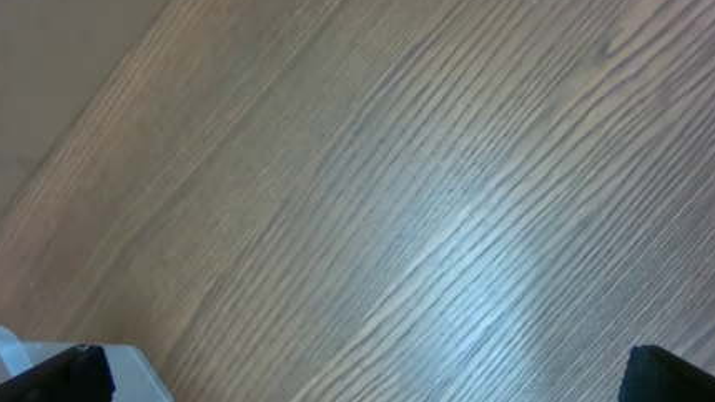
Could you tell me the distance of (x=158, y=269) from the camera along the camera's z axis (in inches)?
19.78

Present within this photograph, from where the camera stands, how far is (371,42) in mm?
458

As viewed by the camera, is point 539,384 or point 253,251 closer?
point 539,384

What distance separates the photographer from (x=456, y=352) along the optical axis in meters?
0.394

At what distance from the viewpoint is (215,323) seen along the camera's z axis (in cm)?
47.1

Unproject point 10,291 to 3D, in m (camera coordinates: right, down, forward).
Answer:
(-0.365, 0.095, 0.567)

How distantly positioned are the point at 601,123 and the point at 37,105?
52.1 centimetres

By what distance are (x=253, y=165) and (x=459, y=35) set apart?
0.209m

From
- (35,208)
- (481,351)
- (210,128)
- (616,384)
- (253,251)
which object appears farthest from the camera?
(35,208)

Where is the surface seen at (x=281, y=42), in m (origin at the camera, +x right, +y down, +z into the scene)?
(-0.070, -0.147, 0.492)

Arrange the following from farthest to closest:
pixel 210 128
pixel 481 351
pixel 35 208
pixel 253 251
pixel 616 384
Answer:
pixel 35 208
pixel 210 128
pixel 253 251
pixel 481 351
pixel 616 384

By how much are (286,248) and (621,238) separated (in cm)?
25.6

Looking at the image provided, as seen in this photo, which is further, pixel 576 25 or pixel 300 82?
pixel 300 82

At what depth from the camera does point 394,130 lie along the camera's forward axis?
1.436 feet

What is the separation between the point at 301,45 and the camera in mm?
483

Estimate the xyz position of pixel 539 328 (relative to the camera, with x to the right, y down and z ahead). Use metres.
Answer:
(0.126, 0.088, 0.376)

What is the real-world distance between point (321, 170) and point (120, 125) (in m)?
0.237

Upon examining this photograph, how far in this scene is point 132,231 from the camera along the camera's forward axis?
521 mm

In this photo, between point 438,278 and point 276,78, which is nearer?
point 438,278

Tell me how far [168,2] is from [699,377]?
1.909 feet

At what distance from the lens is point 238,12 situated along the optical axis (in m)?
0.516

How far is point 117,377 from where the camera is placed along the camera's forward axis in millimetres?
460

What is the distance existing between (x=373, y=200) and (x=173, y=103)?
0.769 ft
